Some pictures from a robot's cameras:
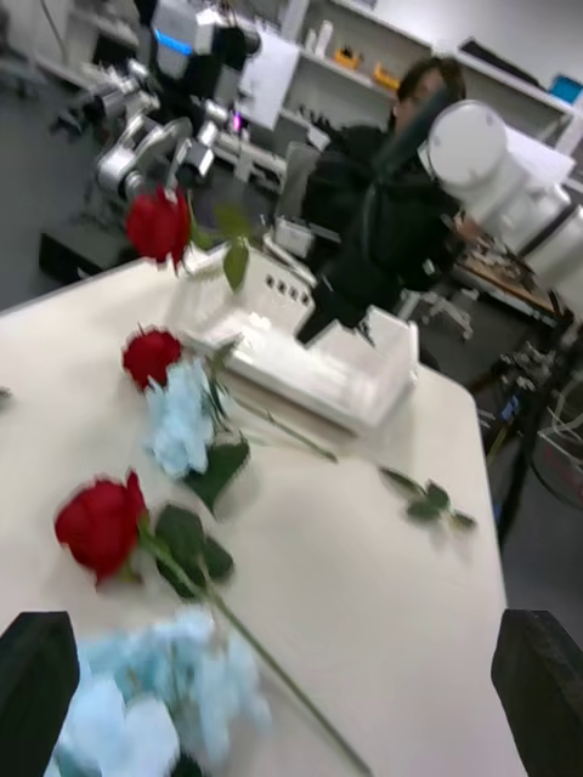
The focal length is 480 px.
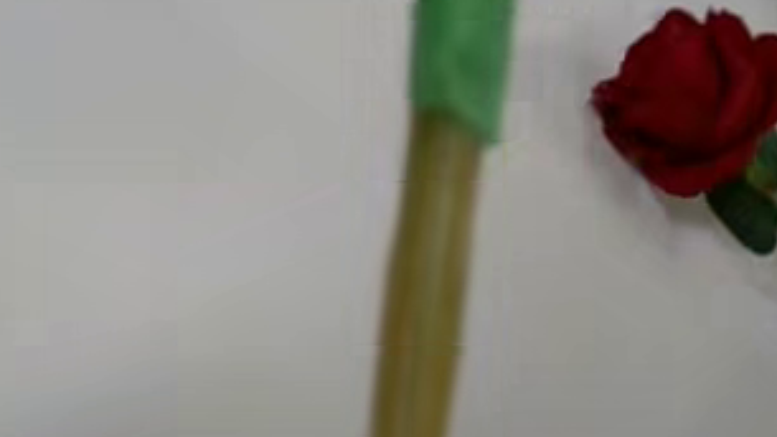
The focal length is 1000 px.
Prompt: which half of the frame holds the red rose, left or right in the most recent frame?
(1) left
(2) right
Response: 2

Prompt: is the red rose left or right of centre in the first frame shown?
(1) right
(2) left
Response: 2

